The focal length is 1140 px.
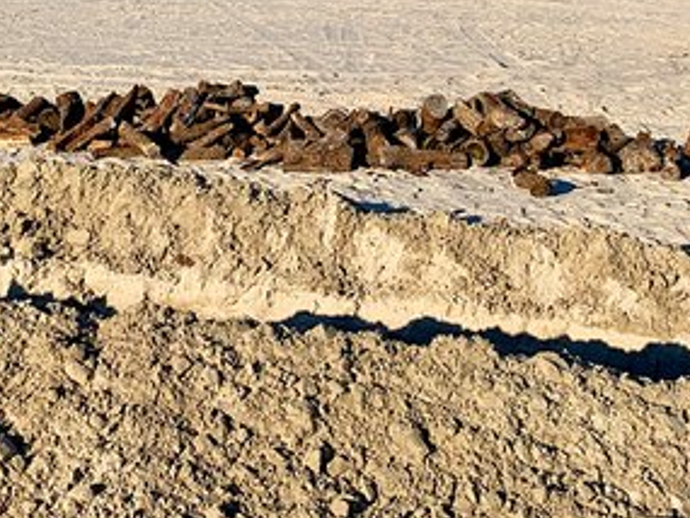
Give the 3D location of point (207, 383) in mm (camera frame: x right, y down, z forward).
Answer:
(-576, 514, 4778)

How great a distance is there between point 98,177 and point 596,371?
3561 millimetres

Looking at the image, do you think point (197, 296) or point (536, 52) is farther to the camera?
point (536, 52)

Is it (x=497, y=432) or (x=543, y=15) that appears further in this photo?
(x=543, y=15)

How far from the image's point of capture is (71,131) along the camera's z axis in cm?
957

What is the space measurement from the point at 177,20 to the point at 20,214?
1261 cm

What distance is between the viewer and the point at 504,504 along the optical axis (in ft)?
14.6

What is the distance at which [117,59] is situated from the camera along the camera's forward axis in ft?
47.9

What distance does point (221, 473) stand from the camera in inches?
174

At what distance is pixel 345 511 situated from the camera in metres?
4.29

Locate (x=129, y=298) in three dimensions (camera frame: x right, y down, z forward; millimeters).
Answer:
(-1224, 229, 6455)

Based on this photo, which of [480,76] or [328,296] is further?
[480,76]

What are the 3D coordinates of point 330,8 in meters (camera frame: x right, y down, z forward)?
(-0.27, -4.80, 21.74)

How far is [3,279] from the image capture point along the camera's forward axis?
6.53 meters

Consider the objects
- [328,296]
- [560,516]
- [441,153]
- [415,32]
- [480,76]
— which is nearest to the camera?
[560,516]

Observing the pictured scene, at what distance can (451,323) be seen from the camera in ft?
20.9

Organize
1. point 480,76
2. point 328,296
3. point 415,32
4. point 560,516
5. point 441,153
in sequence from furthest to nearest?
point 415,32 > point 480,76 > point 441,153 > point 328,296 > point 560,516

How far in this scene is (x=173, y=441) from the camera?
4507mm

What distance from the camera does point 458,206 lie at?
8187mm

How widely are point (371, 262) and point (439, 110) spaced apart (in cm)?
343

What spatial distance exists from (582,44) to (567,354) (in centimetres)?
1242

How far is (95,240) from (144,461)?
8.89ft

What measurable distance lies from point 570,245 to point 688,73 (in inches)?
350
